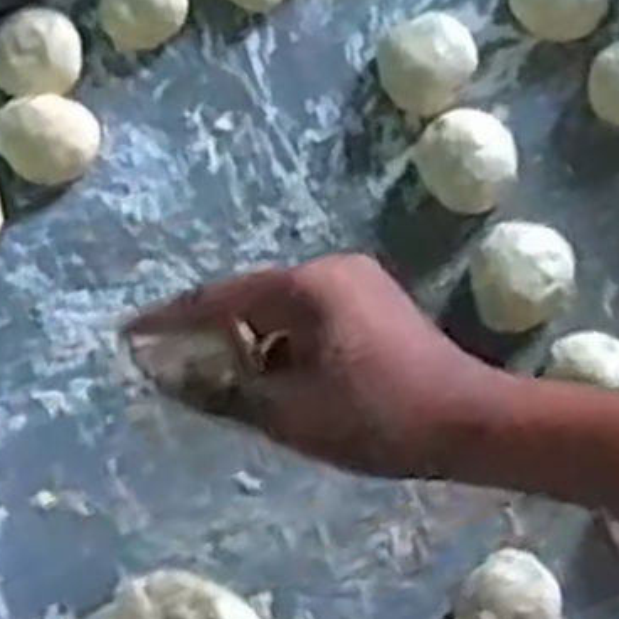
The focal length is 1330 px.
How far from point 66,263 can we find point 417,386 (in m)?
0.238

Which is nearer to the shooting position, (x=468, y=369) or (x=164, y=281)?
(x=468, y=369)

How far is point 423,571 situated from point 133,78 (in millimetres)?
289

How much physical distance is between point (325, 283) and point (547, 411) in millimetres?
100

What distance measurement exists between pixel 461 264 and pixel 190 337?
0.184 metres

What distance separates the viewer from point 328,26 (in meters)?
0.697

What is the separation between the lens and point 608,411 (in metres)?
0.480

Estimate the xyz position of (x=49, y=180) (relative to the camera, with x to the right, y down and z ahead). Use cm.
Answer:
(-13.0, -6.5, 66.5)

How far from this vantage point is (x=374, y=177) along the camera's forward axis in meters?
0.677

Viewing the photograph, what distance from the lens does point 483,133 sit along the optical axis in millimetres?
657

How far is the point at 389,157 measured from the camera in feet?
2.225

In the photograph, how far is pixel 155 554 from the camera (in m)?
0.621

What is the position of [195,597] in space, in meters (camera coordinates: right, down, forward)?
(-0.051, 0.130, 0.598)

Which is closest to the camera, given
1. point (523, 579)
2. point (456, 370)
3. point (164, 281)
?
point (456, 370)

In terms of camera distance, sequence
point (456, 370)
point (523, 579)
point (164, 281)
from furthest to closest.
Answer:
1. point (164, 281)
2. point (523, 579)
3. point (456, 370)

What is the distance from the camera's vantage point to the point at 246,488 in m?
0.630

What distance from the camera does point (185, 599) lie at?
1.956 ft

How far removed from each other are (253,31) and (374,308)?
0.241m

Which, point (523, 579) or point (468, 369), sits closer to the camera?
point (468, 369)

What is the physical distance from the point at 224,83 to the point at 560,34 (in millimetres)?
175

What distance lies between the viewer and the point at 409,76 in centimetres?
66.6

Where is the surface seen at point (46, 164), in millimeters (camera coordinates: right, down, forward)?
(-132, -73, 663)

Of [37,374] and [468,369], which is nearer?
[468,369]
